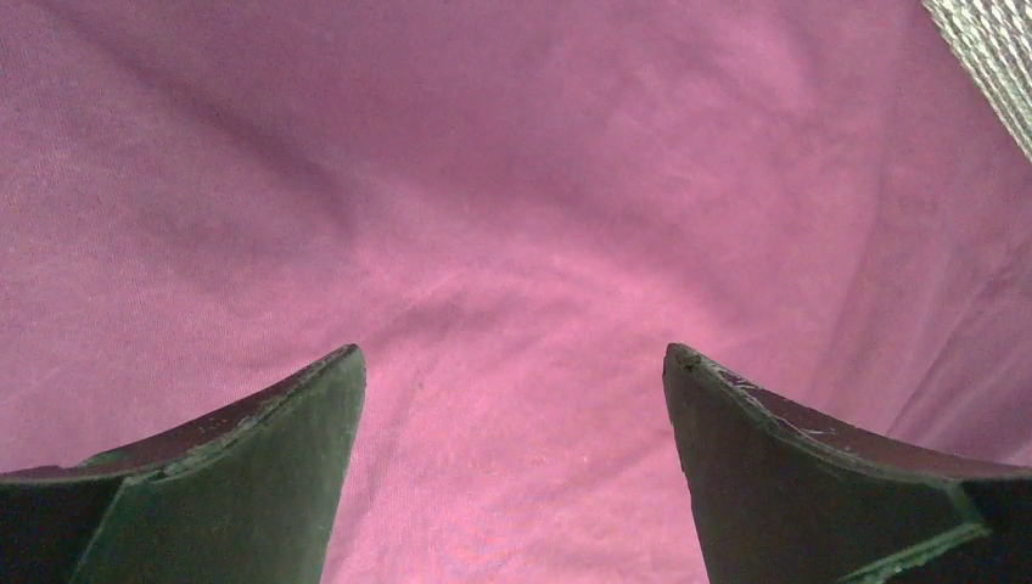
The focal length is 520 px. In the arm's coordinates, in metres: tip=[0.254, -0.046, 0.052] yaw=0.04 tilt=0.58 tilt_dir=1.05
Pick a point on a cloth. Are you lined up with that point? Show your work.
Cloth: at (510, 191)
Spot straight below the gripper: (473, 298)
Offset right in the picture ≈ 0.015 m
Offset up in the picture ≈ 0.037 m
Picture right, in the arm's axes = (cos(yaw), sin(yaw)) = (cos(0.04), sin(0.04)) = (0.999, 0.040)
Picture up, in the arm's axes = (-sin(yaw), cos(yaw)) = (-0.040, 0.999)
Move = offset right · picture right + offset up · picture up = 0.015 · (0.999, 0.040) + 0.037 · (-0.040, 0.999) = (0.014, 0.038) m
Goal = tip + move = (0.254, -0.046) + (0.014, 0.038) = (0.268, -0.008) m
Length of the move = √(0.014² + 0.038²) = 0.040 m
Lined up (within 0.02 m)? 0.040 ≥ 0.02, so no
